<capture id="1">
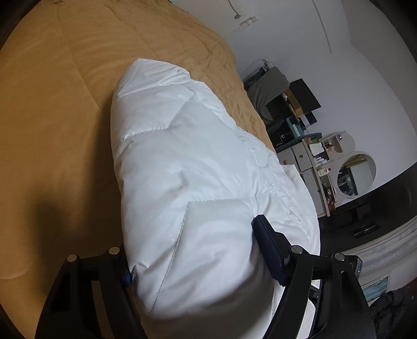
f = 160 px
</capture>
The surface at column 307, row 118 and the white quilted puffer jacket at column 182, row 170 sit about 2047 mm from each other.
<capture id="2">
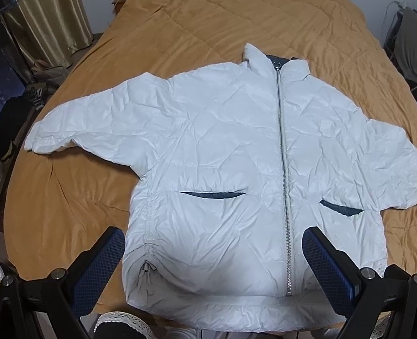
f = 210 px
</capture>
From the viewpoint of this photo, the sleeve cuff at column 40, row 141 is 457 mm away.
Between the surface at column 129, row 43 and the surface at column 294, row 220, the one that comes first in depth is the surface at column 294, row 220.
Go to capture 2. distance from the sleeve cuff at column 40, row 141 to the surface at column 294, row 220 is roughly 657 mm
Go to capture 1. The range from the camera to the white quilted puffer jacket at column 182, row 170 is 98 mm.
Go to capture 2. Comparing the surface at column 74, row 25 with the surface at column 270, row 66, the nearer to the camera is the surface at column 270, row 66.
